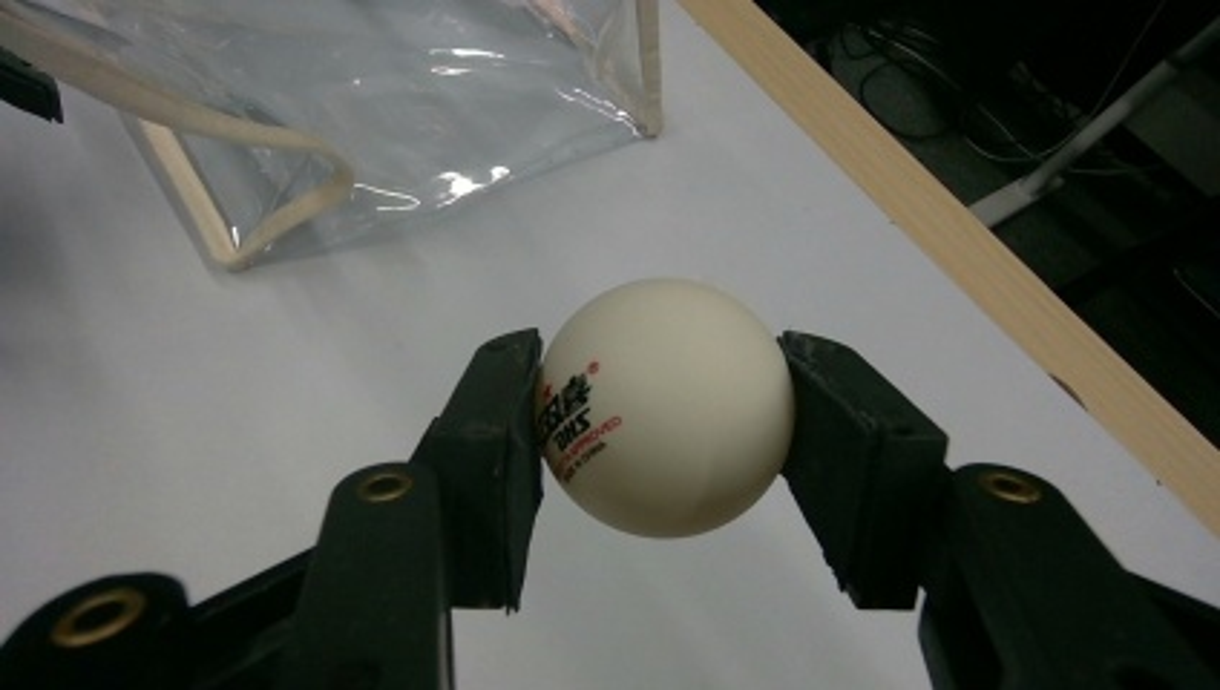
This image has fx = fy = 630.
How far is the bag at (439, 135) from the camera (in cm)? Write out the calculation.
Physical size ≈ 27.1 cm
Edge pixels: (130, 135), (657, 135)
Size in the image = 657 − 130 = 527 px
Depth = focal length × physical size / size in the image = 630 × 27.1 / 527 = 32.4 cm
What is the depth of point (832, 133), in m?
0.45
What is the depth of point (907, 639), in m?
0.26
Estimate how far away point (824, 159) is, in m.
0.40
